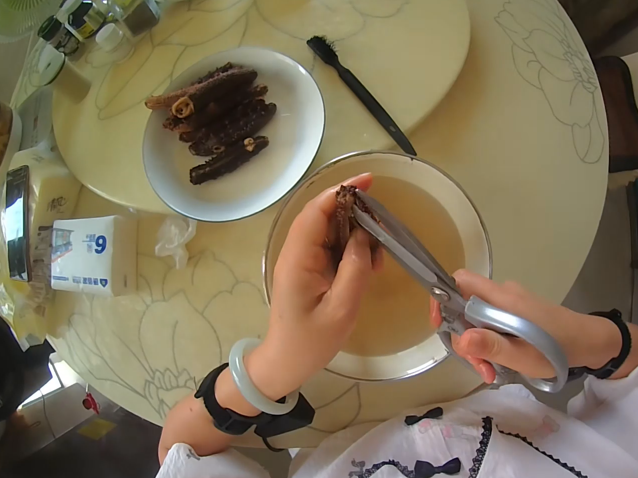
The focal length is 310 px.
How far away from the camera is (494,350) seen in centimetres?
15.4

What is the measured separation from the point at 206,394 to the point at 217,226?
18.7 centimetres

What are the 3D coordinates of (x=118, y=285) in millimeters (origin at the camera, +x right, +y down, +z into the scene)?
(-237, 52, 302)

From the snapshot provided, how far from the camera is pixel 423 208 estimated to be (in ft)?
0.955

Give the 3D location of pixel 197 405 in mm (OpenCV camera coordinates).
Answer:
(-115, 151, 235)

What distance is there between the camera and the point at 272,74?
287 mm

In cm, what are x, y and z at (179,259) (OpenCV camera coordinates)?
(-16.0, 2.2, 32.7)

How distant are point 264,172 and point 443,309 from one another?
0.202 m

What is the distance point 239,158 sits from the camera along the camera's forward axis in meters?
0.279

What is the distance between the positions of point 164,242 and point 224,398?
19.4 cm

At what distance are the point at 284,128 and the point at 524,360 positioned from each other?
28.9cm

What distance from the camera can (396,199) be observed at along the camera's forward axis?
294 millimetres

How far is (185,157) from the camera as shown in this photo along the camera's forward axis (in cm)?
29.7

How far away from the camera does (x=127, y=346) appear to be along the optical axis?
339 millimetres

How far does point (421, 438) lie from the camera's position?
0.754ft

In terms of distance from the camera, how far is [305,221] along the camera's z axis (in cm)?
18.5
